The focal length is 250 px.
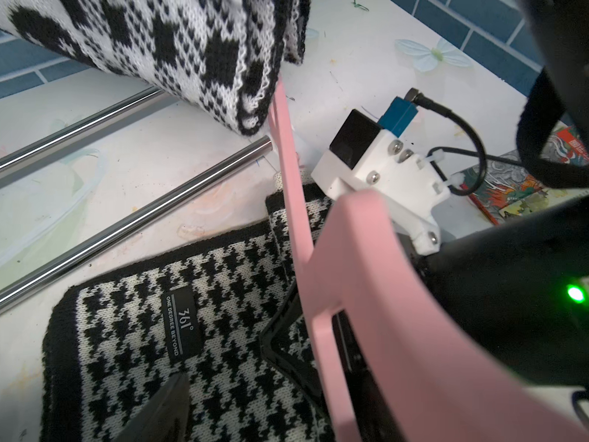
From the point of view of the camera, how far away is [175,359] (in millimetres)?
195

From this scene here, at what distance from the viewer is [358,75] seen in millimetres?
371

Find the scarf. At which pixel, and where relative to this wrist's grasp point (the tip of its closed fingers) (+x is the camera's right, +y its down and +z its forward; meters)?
(129, 325), offset (-0.140, 0.033, 0.113)

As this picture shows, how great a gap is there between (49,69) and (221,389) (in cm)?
52.1

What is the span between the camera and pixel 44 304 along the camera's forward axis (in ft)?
0.704

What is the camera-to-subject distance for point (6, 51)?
34.2 cm

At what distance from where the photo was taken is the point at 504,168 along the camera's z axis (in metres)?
0.300

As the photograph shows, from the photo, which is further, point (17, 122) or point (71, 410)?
point (17, 122)

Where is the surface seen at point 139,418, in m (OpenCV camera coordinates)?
(-0.042, 0.050, 0.062)

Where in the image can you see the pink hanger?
(369, 287)

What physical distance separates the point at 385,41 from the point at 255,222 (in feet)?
1.163

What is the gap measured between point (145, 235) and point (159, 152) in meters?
0.107

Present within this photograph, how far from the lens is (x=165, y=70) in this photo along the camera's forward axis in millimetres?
153

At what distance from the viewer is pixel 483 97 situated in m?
0.360

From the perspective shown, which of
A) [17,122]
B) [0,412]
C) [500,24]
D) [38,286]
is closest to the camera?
[0,412]

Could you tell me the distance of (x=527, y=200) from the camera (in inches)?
11.03

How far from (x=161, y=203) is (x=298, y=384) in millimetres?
216

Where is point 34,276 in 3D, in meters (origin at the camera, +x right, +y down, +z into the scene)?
(-0.259, 0.051, 0.225)

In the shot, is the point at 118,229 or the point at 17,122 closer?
the point at 118,229
